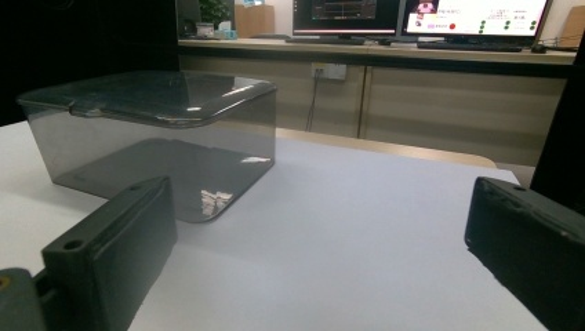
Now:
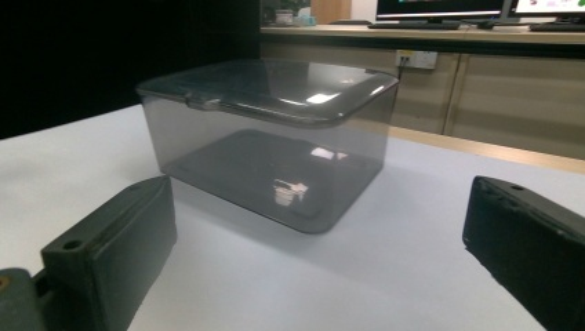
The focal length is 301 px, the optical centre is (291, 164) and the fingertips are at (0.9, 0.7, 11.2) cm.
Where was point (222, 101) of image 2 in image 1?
[105, 108]
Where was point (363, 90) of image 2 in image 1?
[240, 95]
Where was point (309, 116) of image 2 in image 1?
[182, 117]
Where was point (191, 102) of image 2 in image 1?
[74, 111]
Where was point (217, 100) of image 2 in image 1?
[100, 108]
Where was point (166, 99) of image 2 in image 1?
[51, 109]
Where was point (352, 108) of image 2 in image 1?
[223, 109]
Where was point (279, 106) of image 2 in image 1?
[156, 111]
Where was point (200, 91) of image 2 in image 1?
[84, 100]
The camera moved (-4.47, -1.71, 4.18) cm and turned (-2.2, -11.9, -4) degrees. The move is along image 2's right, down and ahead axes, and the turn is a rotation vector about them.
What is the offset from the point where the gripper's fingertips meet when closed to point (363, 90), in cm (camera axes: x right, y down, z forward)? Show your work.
Match in image 1: (240, 95)
Lens distortion: small
Corrected for the turn = (240, 95) rotated by (2.2, 11.9, 4) degrees = (308, 82)
Disparity in x = 308 − 363 = -55 px
Pixels from centre = 308 − 291 = 17 px
Depth = (focal length × move right − pixels from centre × move ahead) ÷ disparity = (301 × (-4.47) − 17 × 4.18) ÷ (-55) = (-1345.47 − 71.06) ÷ (-55) = -1416.53 ÷ (-55) = 25.8 cm
Right of the camera = (x − centre x) × depth ÷ focal length = (363 − 291) × 25.8 ÷ 301 = 6.2 cm
Down from the camera = (y − centre y) × depth ÷ focal length = (90 − 164) × 25.8 ÷ 301 = -6.3 cm
Offset = (right, down, depth) − fingertips = (6.2, -6.3, 25.8) − (0.9, 0.7, 11.2) = (5.3, -7.0, 14.6) cm
Between the fingers? no
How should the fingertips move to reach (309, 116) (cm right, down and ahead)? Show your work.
Match in image 1: (182, 117)
Lens distortion: small
Corrected for the turn = (182, 117) rotated by (2.2, 11.9, 4) degrees = (252, 103)
Disparity in x = 252 − 309 = -57 px
Pixels from centre = 252 − 291 = -39 px
Depth = (focal length × move right − pixels from centre × move ahead) ÷ disparity = (301 × (-4.47) − (-39) × 4.18) ÷ (-57) = (-1345.47 − (-163.02)) ÷ (-57) = -1182.45 ÷ (-57) = 20.7 cm
Right of the camera = (x − centre x) × depth ÷ focal length = (309 − 291) × 20.7 ÷ 301 = 1.2 cm
Down from the camera = (y − centre y) × depth ÷ focal length = (116 − 164) × 20.7 ÷ 301 = -3.3 cm
Offset = (right, down, depth) − fingertips = (1.2, -3.3, 20.7) − (0.9, 0.7, 11.2) = (0.3, -4.0, 9.5) cm
Between the fingers? no
